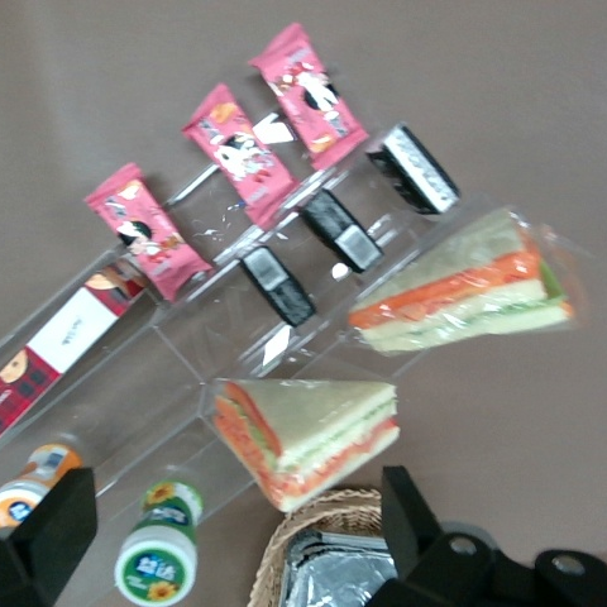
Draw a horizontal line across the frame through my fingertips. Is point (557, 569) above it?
No.
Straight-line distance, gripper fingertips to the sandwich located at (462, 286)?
Around 21.5 cm, I'd say.
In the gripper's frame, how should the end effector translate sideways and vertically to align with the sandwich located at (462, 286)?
Go 13.0 cm to the right and 4.4 cm up.
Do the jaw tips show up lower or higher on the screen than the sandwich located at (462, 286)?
In the frame, the jaw tips appear lower than the sandwich located at (462, 286).
